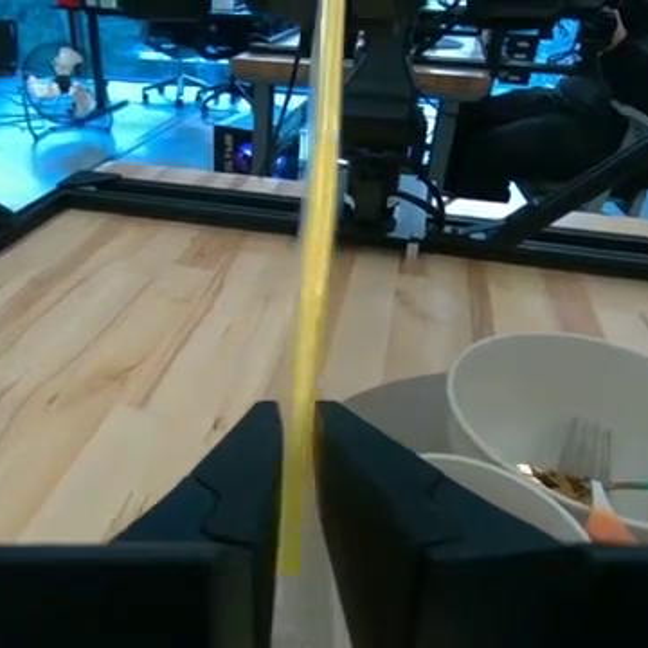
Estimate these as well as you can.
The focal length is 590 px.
How far does the TCP still need to travel forward to reach the level of the bowl at (528, 380) (centimetres)? Digits only.
22.1
hmm, the bowl at (528, 380)... left of my hand or right?
right
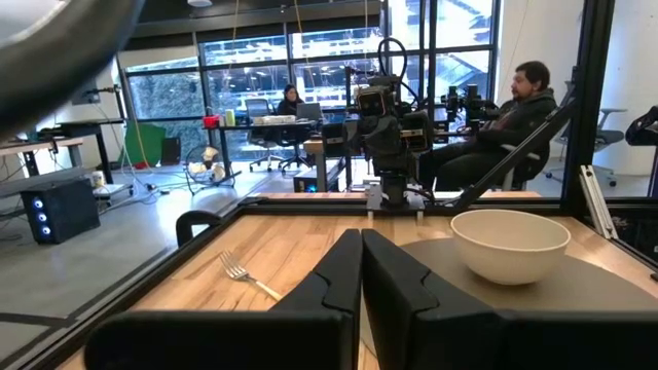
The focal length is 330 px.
How far does the TCP still need to travel forward to reach the level of the bowl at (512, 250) (centimetres)? Digits only.
27.1
hmm, the bowl... left of my hand or right?
right
